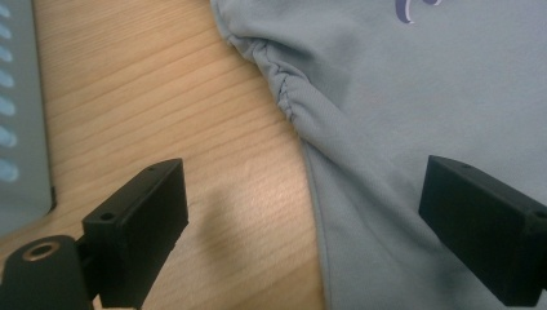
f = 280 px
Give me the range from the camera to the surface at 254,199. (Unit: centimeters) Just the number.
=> 11.2
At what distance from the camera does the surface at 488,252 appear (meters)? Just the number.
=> 0.068
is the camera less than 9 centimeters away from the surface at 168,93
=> No.
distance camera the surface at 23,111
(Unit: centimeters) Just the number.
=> 12.2
